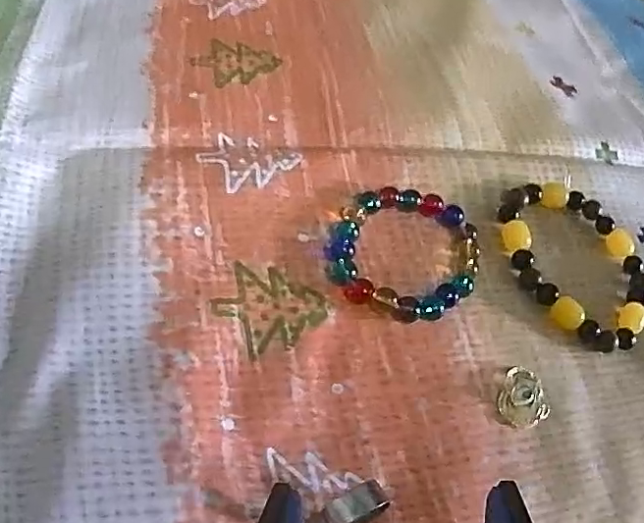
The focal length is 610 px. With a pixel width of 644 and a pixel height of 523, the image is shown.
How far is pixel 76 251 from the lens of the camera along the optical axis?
0.20 meters

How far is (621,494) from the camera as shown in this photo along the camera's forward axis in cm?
19.4

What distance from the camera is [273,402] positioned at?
0.19m

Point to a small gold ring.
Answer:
(520,395)

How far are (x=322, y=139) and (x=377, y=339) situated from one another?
0.10 metres

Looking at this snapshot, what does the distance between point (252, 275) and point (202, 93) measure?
10.0 centimetres

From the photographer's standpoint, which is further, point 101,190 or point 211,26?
point 211,26

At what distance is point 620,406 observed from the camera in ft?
0.71

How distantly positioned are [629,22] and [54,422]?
1.638ft

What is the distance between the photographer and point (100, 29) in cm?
28.0

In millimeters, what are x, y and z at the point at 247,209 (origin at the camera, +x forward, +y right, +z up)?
(232, -29, 20)

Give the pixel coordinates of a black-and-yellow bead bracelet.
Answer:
(573, 266)

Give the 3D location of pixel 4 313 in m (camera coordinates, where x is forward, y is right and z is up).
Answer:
(0.183, -0.107, -0.014)

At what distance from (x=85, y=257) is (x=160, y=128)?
0.235ft

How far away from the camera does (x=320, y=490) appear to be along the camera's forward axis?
0.17 m

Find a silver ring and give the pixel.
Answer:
(355, 507)

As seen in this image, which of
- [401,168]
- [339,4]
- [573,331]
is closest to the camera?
[573,331]

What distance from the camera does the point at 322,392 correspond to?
195mm

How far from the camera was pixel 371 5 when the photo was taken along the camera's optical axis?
13.38 inches

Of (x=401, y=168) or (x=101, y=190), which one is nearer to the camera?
(x=101, y=190)

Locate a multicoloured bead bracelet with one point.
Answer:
(403, 255)
